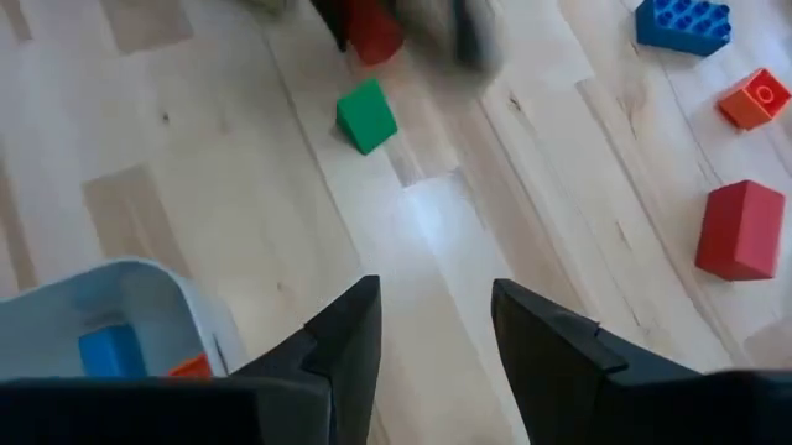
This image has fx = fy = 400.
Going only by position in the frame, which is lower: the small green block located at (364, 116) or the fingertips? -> The fingertips
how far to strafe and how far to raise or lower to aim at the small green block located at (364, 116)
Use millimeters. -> Left by 37mm, up by 30mm
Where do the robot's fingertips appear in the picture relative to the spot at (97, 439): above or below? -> Above
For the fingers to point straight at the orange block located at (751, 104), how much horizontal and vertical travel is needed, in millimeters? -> Right by 246mm, up by 35mm
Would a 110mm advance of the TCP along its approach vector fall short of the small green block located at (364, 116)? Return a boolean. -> True
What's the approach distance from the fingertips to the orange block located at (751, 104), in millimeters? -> 213mm
